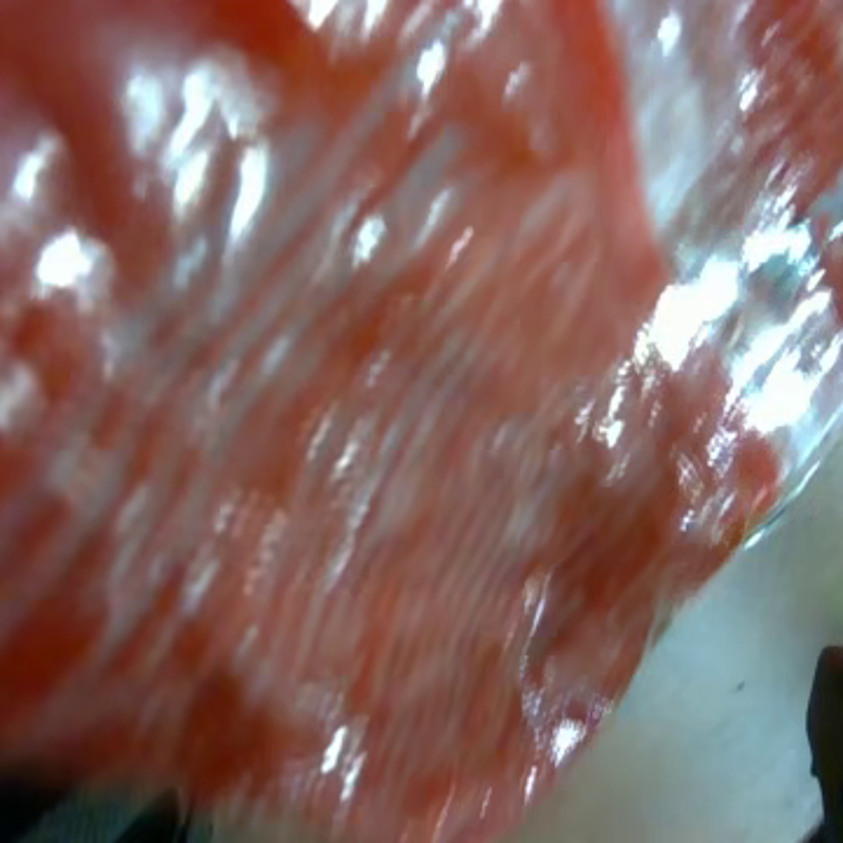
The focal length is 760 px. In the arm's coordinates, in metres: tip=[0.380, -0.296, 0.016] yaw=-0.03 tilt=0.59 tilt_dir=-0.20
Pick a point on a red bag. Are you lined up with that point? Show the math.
Red bag: pixel (340, 319)
Where the gripper would land: (426, 580)
Gap right in the image ~ -0.008 m
Gap up in the image ~ 0.044 m
Image right, in the arm's axes = (cos(yaw), sin(yaw)) = (cos(-0.03), sin(-0.03)) = (1.000, -0.030)
Image up, in the arm's axes = (-sin(yaw), cos(yaw)) = (0.030, 1.000)
Move = gap right * image right + gap up * image up = -0.008 * (1.000, -0.030) + 0.044 * (0.030, 1.000) = (-0.007, 0.044) m
New position = tip + move = (0.380, -0.296) + (-0.007, 0.044) = (0.373, -0.252) m
Distance to move = sqrt((-0.007)**2 + 0.044**2) = 0.045 m
Lined up (within 0.02 m)? 0.045 >= 0.02, so no
